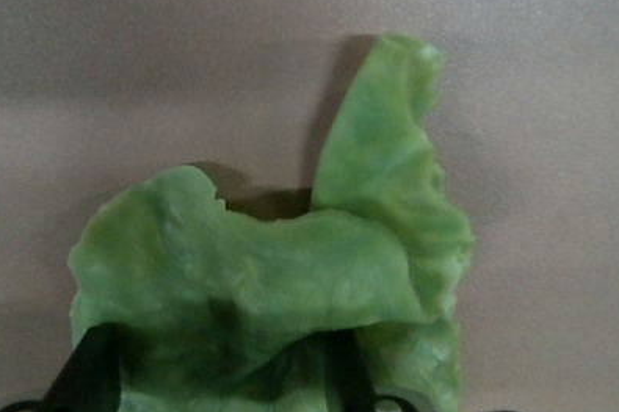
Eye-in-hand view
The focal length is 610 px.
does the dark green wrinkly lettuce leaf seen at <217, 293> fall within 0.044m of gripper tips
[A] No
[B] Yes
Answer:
B
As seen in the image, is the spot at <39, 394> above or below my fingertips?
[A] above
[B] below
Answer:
B
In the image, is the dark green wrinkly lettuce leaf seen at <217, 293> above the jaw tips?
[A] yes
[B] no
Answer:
A
